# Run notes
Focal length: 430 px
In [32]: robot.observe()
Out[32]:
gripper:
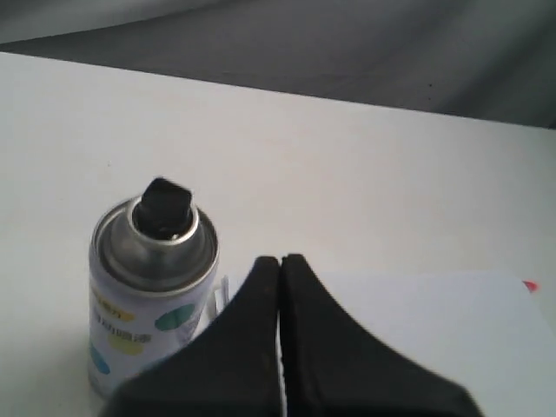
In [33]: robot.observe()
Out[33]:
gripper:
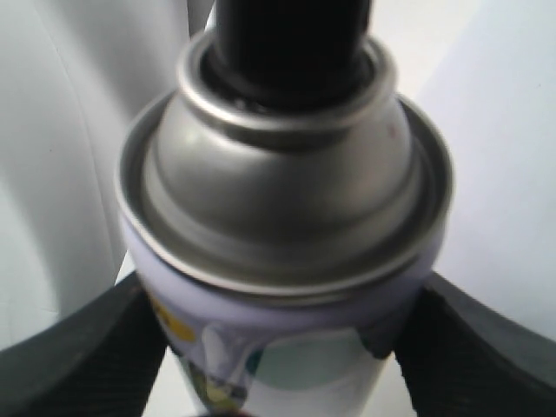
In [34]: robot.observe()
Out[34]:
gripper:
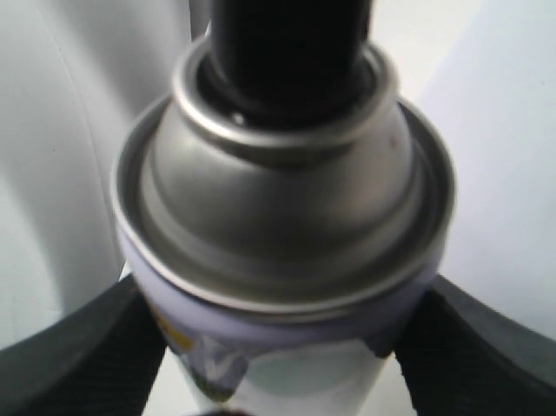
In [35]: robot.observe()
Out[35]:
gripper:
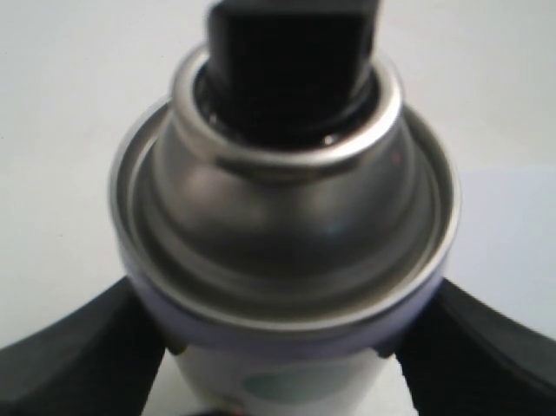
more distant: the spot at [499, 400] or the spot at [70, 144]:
the spot at [70, 144]
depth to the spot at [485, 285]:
0.221 m
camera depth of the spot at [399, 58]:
0.350 m
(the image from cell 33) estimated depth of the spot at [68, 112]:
0.688 m
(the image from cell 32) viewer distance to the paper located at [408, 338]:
0.369 m
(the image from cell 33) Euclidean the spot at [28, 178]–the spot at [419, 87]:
0.713 m
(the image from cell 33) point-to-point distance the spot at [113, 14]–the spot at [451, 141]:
0.579 m
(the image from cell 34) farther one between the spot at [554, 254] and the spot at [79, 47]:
the spot at [79, 47]
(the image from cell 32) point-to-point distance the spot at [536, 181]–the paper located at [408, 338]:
0.372 m
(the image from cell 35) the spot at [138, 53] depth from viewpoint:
0.326 m
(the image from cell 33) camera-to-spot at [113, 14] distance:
0.623 m
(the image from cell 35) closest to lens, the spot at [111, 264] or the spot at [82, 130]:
the spot at [111, 264]
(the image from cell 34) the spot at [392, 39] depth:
0.228 m
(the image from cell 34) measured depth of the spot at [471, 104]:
0.187 m
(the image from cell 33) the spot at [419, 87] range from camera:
0.210 m
